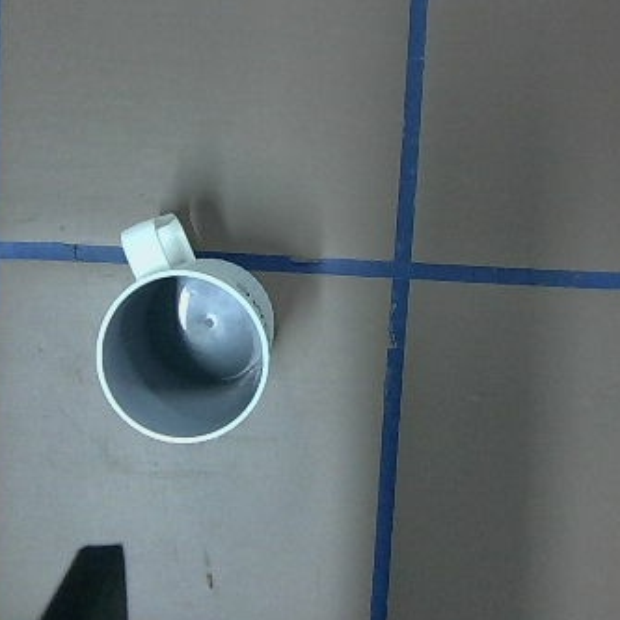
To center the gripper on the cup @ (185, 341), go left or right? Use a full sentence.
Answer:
To reach the cup @ (185, 341), the hand has to go left.
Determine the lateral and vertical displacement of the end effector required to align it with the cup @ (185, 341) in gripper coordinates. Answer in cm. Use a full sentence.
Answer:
The sideways and vertical offset from the gripper's axis to the cup @ (185, 341) is 9.2 centimetres to the left and 3.2 centimetres down.
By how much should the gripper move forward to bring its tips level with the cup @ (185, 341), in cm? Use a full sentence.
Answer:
Depth-wise, along the approach, the cup @ (185, 341) lies in front of the fingers by 34.5 centimetres.
